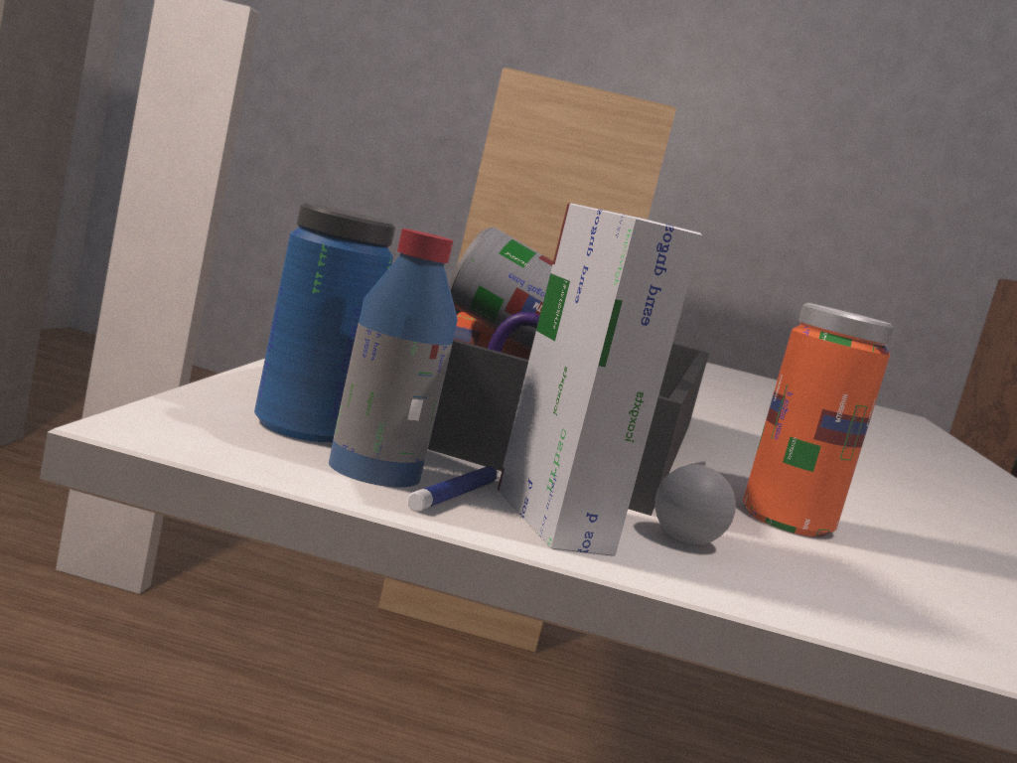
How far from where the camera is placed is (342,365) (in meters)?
0.64

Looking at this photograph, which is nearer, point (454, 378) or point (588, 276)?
point (588, 276)

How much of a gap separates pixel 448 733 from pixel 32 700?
65.3cm

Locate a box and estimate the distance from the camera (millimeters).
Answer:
(595,376), 538 millimeters

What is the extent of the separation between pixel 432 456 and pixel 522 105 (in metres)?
1.44

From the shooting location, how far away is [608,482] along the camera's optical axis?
1.824 ft

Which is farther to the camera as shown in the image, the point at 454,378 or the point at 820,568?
the point at 454,378

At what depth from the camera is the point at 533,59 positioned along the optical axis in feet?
11.52

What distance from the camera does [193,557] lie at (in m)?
2.22

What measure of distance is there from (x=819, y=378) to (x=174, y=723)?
1.27 meters

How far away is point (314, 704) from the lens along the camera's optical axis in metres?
1.75

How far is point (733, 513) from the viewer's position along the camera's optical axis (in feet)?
2.01

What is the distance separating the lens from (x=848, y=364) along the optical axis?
0.69m

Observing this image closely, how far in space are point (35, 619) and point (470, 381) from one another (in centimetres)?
143.1

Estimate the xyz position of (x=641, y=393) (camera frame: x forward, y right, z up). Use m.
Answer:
(0.549, 0.070, -0.007)

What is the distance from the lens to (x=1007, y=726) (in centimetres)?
50.9

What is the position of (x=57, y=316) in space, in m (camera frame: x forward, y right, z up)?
(4.038, -1.746, 0.252)

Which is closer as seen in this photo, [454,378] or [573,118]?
[454,378]
